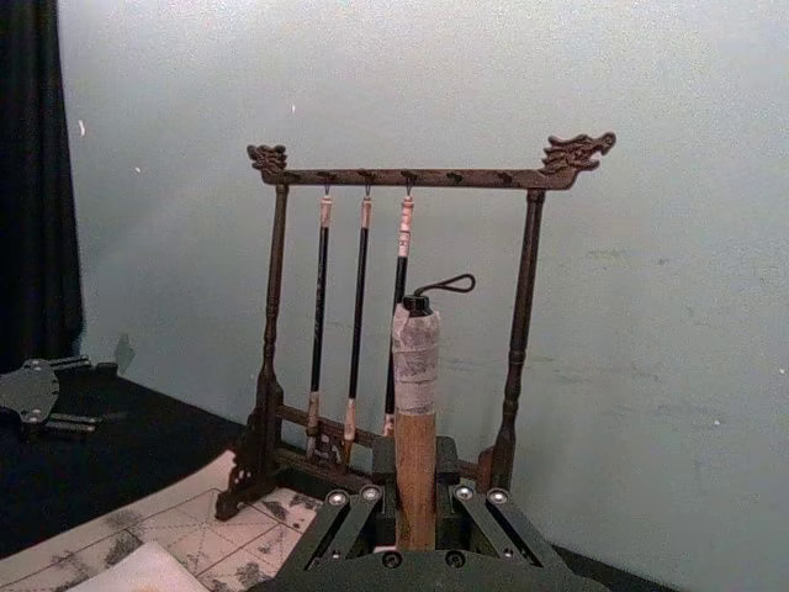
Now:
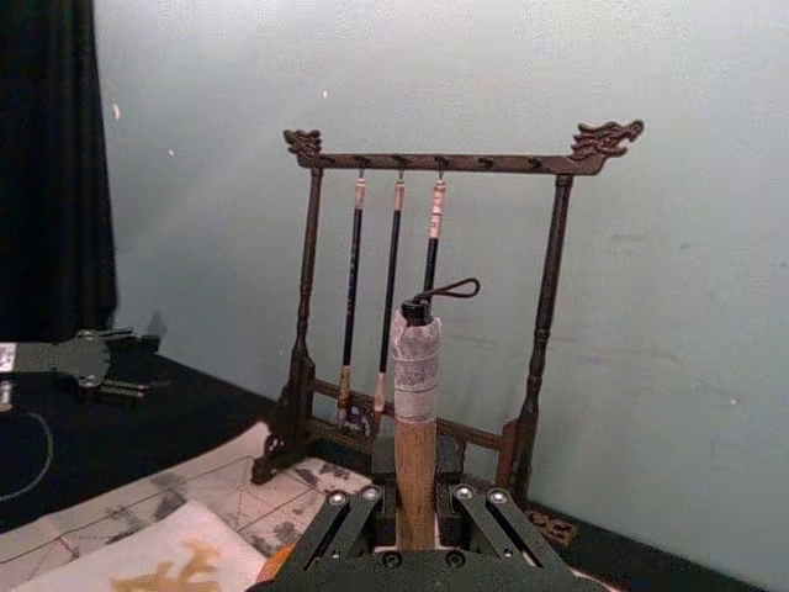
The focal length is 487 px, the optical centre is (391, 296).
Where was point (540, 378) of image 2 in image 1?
[516, 402]
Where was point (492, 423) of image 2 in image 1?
[468, 451]
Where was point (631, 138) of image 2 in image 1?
[603, 151]
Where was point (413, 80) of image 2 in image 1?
[382, 94]
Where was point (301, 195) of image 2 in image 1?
[266, 213]
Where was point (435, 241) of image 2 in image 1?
[404, 259]
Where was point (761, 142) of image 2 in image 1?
[733, 155]
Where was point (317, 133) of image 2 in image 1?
[282, 149]
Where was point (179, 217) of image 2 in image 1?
[145, 236]
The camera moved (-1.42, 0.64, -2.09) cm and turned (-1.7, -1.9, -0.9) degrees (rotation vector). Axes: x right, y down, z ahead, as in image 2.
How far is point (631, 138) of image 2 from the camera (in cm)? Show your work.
Same point in image 1: (603, 151)
Lens distortion: small
Without the rotation = (603, 151) rotated by (1.7, 1.9, 0.9) degrees = (627, 136)
Disparity in x = 627 − 631 = -4 px, too small to triangulate
Depth by eye ≈ 35.0 cm
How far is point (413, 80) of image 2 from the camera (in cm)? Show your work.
Same point in image 1: (382, 94)
Lens distortion: small
Without the rotation = (382, 94) rotated by (1.7, 1.9, 0.9) degrees = (401, 77)
Disparity in x = 401 − 413 = -12 px
Pixels from centre = 401 − 391 = 10 px
Depth = (focal length × move right − pixels from centre × move ahead) / disparity = (487 × (-1.42) − 10 × (-2.09)) / (-12) = (-691.54 − (-20.9)) / (-12) = -670.64 / (-12) = 55.9 cm
